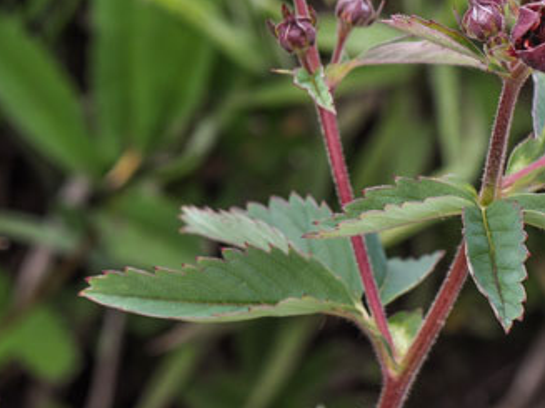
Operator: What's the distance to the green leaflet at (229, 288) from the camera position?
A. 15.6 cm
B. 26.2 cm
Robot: B
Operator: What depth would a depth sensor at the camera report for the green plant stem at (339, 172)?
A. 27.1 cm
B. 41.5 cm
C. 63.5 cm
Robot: A
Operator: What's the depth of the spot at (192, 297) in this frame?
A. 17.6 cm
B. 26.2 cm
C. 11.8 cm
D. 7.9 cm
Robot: B
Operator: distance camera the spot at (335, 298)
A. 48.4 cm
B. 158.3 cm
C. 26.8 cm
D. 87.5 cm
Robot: C
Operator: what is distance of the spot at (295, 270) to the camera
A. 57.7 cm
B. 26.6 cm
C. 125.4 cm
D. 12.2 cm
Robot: B
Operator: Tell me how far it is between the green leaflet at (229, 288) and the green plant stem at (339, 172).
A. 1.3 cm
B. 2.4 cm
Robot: B
